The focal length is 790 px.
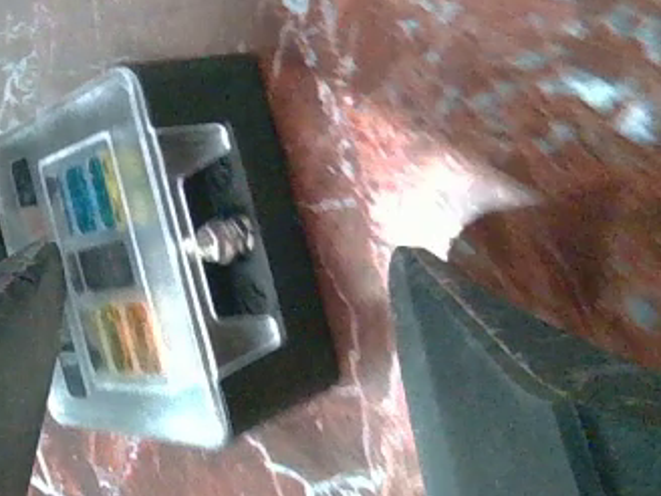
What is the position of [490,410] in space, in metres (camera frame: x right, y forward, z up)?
(0.018, 0.098, -0.019)

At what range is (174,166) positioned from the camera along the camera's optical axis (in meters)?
0.163

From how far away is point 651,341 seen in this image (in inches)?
5.21

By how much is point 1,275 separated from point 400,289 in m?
0.069

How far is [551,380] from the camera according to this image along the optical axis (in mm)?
88

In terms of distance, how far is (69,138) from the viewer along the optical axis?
18.3cm

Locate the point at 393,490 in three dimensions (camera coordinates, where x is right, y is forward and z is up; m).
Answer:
(0.013, 0.185, -0.053)

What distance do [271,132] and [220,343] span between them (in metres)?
0.049

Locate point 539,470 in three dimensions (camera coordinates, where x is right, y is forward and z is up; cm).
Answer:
(2.0, 8.4, -2.2)

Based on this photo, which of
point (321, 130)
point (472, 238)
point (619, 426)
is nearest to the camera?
point (619, 426)

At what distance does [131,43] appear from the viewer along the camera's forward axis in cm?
21.7

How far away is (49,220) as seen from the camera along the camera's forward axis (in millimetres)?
201

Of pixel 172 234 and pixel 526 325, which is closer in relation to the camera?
pixel 526 325

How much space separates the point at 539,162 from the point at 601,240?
0.016 m

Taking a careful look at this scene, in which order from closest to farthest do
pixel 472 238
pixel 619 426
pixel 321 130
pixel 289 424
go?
1. pixel 619 426
2. pixel 472 238
3. pixel 321 130
4. pixel 289 424

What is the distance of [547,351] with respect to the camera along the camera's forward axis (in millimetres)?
96

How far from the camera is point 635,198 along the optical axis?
12.8cm

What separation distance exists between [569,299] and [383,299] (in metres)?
0.042

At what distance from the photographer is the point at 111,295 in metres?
0.186

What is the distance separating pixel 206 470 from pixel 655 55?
179 millimetres

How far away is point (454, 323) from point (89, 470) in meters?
0.242

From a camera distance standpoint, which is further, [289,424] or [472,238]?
[289,424]
